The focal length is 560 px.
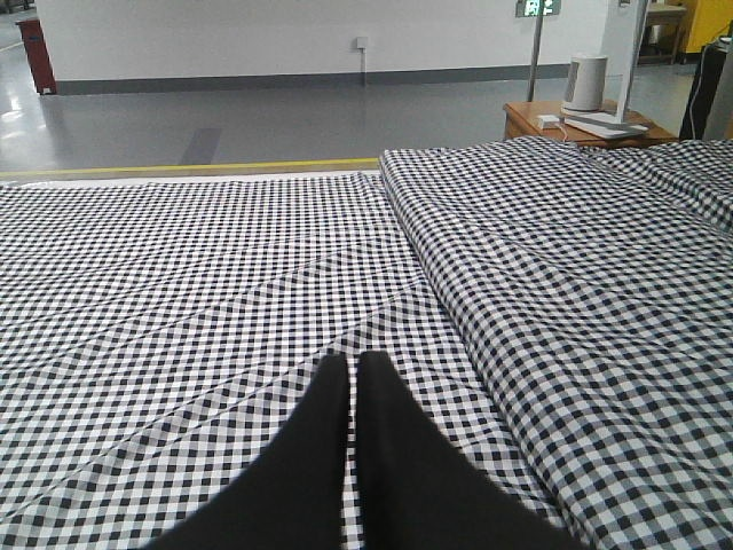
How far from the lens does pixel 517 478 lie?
0.632 m

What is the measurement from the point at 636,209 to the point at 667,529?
68.2 centimetres

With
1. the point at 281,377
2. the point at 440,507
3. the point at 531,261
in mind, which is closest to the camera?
the point at 440,507

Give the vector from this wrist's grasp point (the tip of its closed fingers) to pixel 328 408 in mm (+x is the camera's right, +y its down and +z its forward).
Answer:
(-4, -4, -28)

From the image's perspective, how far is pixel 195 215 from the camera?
4.233 feet

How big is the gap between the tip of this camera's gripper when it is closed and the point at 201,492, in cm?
58.3

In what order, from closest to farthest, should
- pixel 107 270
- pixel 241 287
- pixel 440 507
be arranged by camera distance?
pixel 440 507 < pixel 241 287 < pixel 107 270

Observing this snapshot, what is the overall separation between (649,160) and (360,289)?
0.868 m

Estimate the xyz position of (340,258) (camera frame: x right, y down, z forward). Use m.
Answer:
(-0.025, 0.017, 1.087)

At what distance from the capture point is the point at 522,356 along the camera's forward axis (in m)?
0.696

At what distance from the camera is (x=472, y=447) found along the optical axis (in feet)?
2.184

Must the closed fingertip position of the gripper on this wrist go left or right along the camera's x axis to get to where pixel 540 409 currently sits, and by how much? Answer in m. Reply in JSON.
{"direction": "right", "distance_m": 0.206}

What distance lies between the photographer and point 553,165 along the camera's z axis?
1253 millimetres

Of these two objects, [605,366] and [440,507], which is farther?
[605,366]

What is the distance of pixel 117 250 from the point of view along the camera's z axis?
1146 mm

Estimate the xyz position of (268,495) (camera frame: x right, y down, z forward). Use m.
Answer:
(-0.010, 0.030, 0.069)

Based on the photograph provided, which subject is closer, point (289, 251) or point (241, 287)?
point (241, 287)

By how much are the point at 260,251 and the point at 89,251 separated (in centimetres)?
34.5

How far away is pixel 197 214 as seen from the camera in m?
1.290

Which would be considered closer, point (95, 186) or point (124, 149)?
point (95, 186)

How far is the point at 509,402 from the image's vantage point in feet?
2.227

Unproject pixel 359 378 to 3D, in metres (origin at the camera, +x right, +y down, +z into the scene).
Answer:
(0.001, 0.023, 0.102)

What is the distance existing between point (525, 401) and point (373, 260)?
47.4 centimetres

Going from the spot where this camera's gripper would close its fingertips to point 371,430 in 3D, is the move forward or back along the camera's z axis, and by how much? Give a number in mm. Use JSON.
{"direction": "back", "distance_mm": 32}

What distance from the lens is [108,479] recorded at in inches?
25.12

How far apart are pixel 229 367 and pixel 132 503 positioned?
232 millimetres

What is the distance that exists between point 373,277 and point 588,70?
4.286 ft
